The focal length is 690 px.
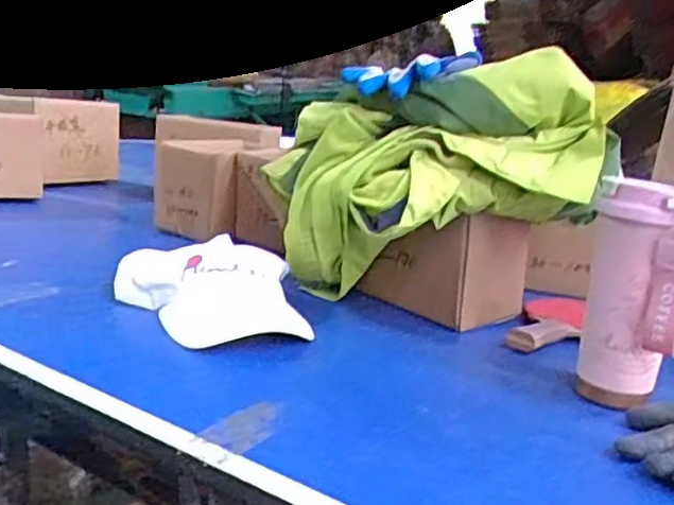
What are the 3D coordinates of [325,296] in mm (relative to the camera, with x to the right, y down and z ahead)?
(-14, 53, 830)

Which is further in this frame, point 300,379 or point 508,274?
point 508,274

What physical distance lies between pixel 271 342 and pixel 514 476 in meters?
0.284

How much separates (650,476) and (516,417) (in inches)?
4.59

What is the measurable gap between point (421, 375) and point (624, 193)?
0.774ft

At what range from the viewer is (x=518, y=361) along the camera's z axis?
2.234 feet

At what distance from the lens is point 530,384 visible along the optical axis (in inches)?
24.72

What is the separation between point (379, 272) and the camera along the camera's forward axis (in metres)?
0.828

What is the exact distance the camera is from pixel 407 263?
79.5 cm

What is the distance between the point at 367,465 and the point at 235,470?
3.47 inches

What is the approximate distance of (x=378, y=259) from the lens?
828 mm

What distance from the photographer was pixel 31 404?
0.562 meters

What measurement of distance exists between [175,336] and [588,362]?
1.245 feet

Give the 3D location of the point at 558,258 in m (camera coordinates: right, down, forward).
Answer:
(0.298, 0.008, 0.916)

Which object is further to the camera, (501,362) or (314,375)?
(501,362)

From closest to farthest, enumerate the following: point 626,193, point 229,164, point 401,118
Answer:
point 626,193 < point 401,118 < point 229,164

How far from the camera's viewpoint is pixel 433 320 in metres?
0.777

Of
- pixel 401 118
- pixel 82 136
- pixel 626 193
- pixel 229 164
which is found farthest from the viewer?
pixel 82 136

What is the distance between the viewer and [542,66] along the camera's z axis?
0.678m

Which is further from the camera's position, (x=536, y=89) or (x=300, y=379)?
(x=536, y=89)

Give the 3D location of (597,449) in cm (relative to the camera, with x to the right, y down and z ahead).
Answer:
(19.8, 15.0, 51.6)

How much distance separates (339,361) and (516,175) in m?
0.248

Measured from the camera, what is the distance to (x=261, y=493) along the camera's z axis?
1.440 feet
